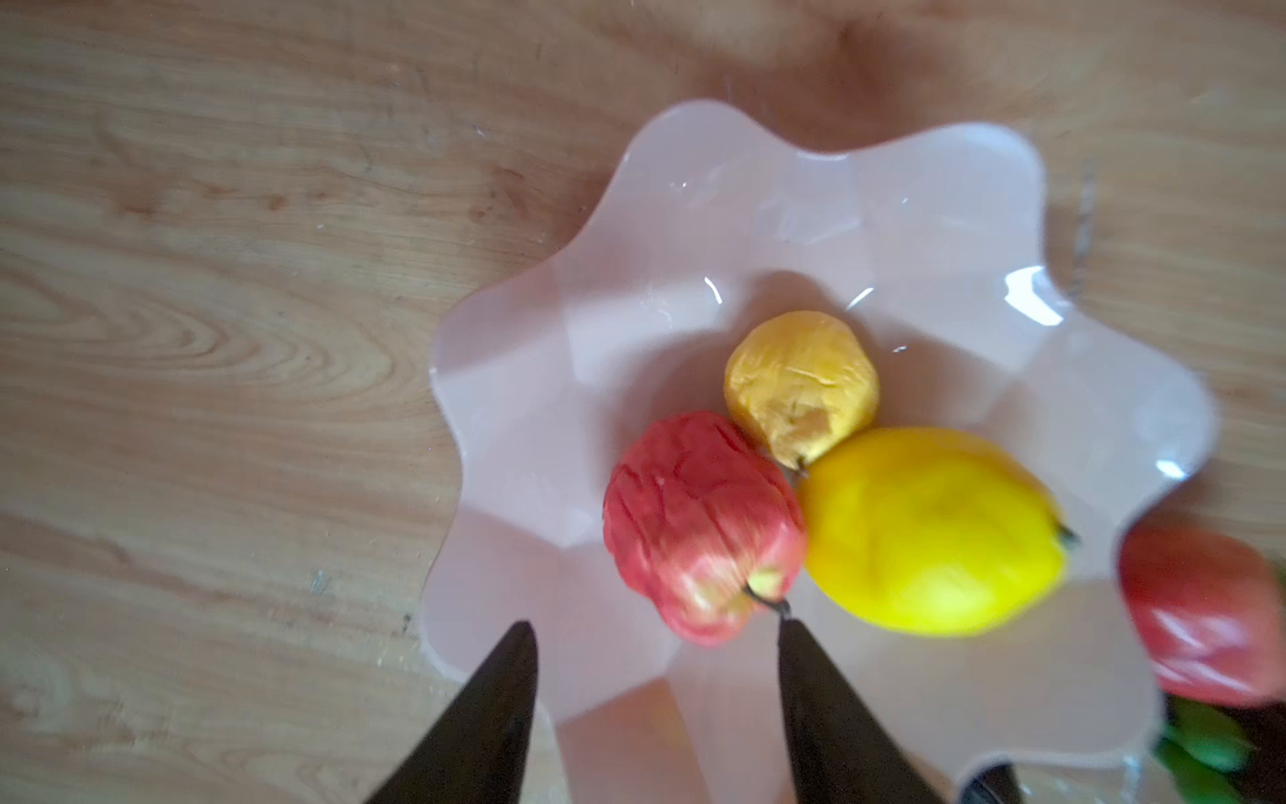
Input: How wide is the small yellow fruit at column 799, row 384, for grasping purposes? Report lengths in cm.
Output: Around 5.1 centimeters, I'd say.
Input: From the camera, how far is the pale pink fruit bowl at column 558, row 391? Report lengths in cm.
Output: Roughly 18.0 centimeters.
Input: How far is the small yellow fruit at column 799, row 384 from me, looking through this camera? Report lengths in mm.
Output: I'd say 156 millimeters.
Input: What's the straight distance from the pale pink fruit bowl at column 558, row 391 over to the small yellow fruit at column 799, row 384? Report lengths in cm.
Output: About 9.2 centimeters, straight-line.
